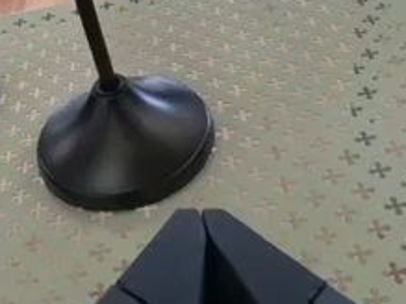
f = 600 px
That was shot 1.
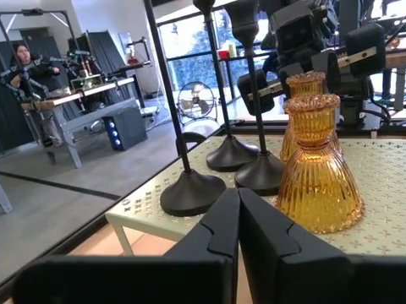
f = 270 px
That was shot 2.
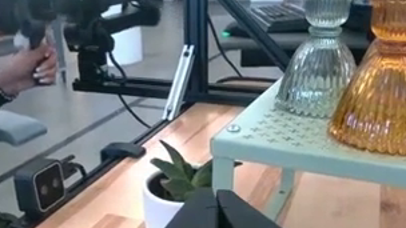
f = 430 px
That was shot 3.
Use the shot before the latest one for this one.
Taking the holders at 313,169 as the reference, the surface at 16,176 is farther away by 373 centimetres.
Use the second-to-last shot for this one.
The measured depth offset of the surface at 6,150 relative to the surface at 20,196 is 154 centimetres.
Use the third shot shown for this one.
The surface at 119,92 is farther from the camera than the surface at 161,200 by 56 centimetres.
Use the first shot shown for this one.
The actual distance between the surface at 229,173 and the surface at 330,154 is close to 4 centimetres.
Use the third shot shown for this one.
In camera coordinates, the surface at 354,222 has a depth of 43 centimetres.
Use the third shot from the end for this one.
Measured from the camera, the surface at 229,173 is 22 centimetres away.
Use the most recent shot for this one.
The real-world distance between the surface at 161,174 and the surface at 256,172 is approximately 20 centimetres.
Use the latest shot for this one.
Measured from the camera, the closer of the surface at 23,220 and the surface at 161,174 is the surface at 161,174.
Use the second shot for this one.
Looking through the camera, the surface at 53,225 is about 244 centimetres away.
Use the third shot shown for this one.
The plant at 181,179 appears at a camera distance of 35 centimetres.
